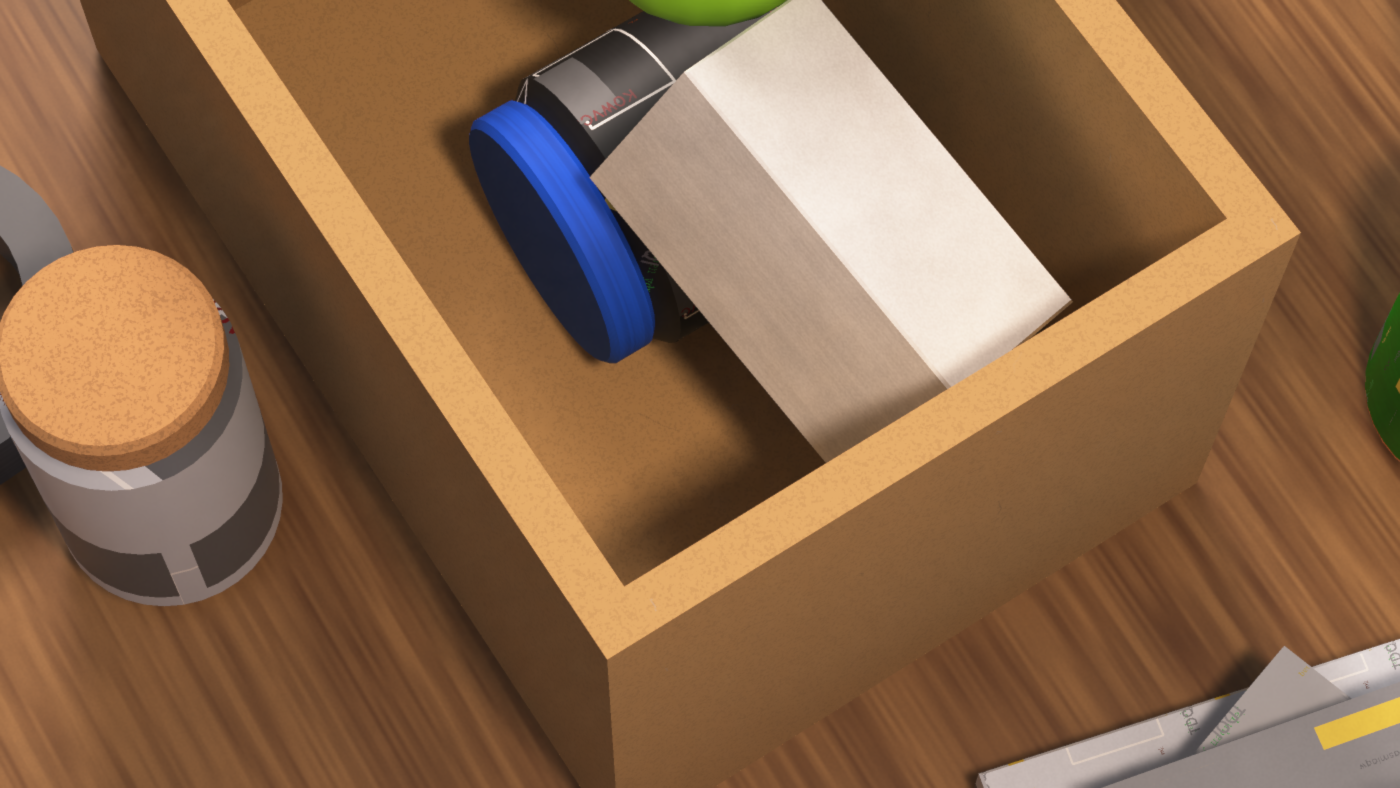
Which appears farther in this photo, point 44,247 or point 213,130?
point 44,247

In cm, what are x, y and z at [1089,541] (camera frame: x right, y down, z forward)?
(11.2, 4.2, 92.4)

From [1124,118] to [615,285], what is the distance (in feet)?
0.513

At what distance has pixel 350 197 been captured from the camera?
0.787 meters

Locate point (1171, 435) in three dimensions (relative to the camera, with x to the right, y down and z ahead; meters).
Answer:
(0.128, 0.011, 0.877)

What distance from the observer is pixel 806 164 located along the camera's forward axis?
81.5cm

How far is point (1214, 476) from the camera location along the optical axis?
94.2 cm

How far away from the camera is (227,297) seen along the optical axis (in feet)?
3.158

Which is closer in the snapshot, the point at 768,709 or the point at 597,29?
the point at 768,709

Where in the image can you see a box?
[825, 229]

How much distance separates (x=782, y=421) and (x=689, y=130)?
0.147 m

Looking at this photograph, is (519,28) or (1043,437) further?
(519,28)

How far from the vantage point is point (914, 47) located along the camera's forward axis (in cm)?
91.9

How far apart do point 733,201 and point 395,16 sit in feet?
0.692

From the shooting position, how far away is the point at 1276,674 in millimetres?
872

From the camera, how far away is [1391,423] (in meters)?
0.930

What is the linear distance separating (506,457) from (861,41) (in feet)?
0.813

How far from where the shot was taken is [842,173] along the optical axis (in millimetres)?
819
